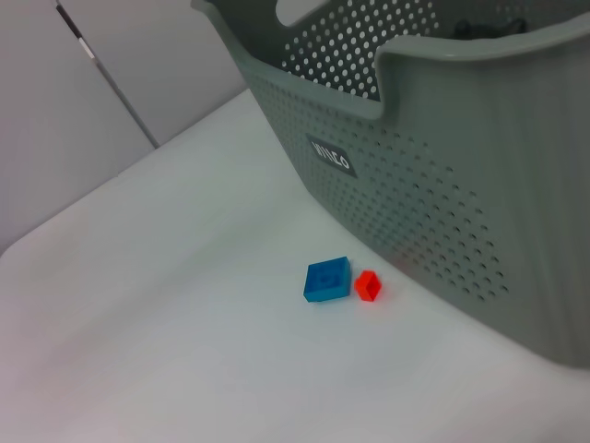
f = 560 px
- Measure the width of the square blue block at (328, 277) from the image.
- 3.4 cm.
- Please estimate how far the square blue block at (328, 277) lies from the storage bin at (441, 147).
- 19.6 cm.
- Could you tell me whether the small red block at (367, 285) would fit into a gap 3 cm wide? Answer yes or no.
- Yes.
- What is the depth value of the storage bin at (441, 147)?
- 23.1 cm.
